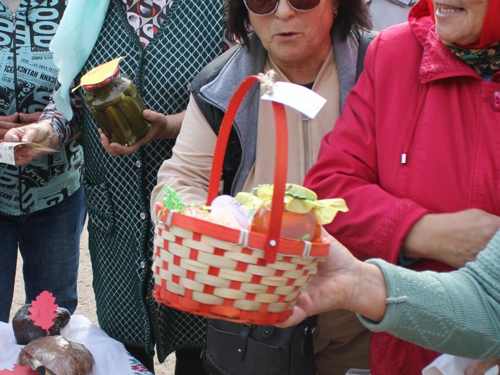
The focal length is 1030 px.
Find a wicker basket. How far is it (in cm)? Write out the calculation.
Pixel: (232, 253)
Edges: (220, 316), (262, 80)
Size in pixels = √((262 - 220)² + (316 - 80)²) = 240 px
Physical size ≈ 32.2 cm
Distance from the camera = focal length × physical size / size in pixels = 1030 × 32.2 / 240 = 138.2 cm
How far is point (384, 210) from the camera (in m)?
1.63
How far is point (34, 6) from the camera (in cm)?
259.6
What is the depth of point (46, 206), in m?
2.65
